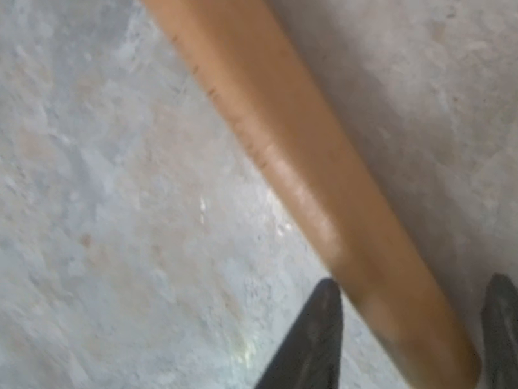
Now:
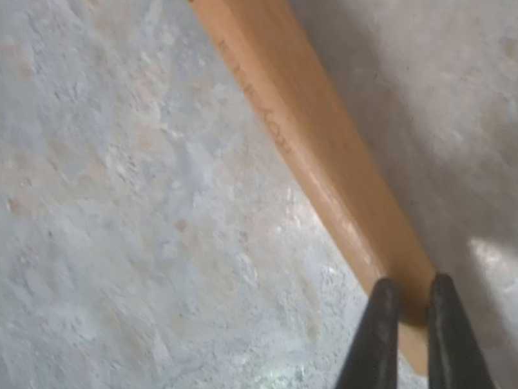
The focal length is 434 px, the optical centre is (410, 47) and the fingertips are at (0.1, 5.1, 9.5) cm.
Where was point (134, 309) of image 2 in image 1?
[43, 332]
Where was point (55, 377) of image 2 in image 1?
out of view
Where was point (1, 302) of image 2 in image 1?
out of view
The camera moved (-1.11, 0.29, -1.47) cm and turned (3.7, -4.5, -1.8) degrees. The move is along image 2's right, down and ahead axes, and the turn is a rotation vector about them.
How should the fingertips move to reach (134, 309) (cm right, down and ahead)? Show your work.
Same point in image 1: (43, 332)
Lens distortion: small
Corrected for the turn = (43, 332) rotated by (-3.7, 4.5, 1.8) degrees = (75, 343)
Shift in x = 75 - 134 = -59 px
Pixels from centre = 75 - 410 = -335 px
Depth = (focal length · move right - pixels from centre · move ahead) / shift = (434 · (-1.11) - (-335) · (-1.47)) / (-59) = (-481.74 - 492.45) / (-59) = -974.19 / (-59) = 16.5 cm
Right of the camera ≈ -10.5 cm
Down from the camera ≈ 9.3 cm
From the fingertips = (right, down, depth) - fingertips = (-10.5, 9.3, 16.5) - (0.1, 5.1, 9.5) = (-10.6, 4.2, 7.0) cm
Between the fingers? no
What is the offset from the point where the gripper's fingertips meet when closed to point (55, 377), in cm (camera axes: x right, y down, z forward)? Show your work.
Same point in image 1: out of view, so can't triangulate
Depth by eye ≈ 19.5 cm
Right of the camera ≈ -16.0 cm
Down from the camera ≈ 13.8 cm
From the fingertips = (right, down, depth) - fingertips = (-16.0, 13.8, 19.5) - (0.1, 5.1, 9.5) = (-16.1, 8.7, 10.0) cm
Between the fingers? no
